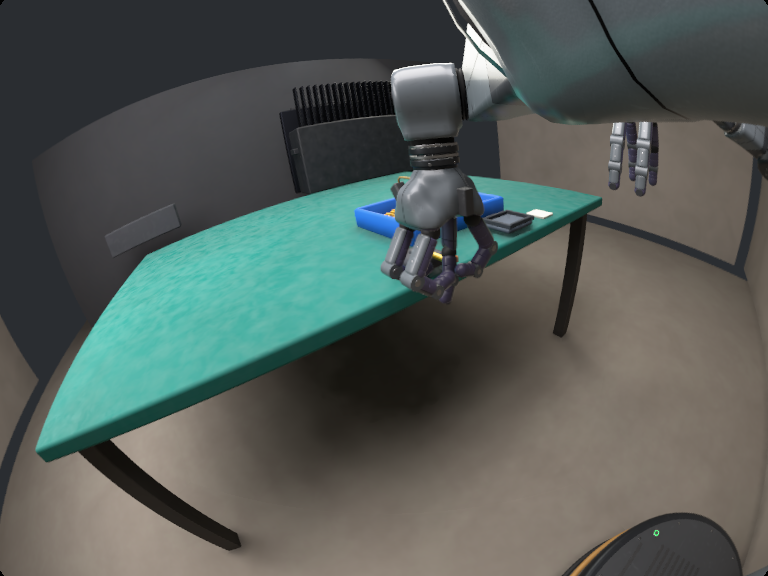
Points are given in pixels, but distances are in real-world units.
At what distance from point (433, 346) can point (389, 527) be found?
895mm

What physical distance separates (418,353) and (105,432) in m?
1.285

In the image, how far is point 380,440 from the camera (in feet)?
3.224

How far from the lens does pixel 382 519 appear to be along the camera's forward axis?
0.702 meters

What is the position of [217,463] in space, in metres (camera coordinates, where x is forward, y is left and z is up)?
(0.904, 0.696, -0.734)

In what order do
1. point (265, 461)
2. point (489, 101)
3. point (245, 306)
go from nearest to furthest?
point (489, 101) < point (245, 306) < point (265, 461)

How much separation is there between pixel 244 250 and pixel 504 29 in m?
0.992

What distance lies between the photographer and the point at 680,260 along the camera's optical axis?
1652mm

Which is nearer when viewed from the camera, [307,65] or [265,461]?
[265,461]

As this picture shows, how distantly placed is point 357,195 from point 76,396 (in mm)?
1390

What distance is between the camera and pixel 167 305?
1.987 ft

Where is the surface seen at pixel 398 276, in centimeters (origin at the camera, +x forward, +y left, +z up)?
(36.5, -1.8, 1.5)

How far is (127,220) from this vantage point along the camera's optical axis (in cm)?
147.3

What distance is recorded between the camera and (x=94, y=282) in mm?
1422

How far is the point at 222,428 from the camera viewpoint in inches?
42.22

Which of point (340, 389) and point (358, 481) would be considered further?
point (340, 389)

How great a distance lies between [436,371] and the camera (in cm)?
126.0

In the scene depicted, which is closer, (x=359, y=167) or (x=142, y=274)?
(x=142, y=274)

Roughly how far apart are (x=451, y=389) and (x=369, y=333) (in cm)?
59.8

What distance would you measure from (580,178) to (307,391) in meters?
3.721

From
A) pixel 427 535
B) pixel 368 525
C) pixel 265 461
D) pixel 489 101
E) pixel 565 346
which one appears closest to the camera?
pixel 489 101

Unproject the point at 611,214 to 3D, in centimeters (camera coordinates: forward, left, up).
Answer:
(264.2, -275.8, 89.1)

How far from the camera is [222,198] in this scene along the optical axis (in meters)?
1.851
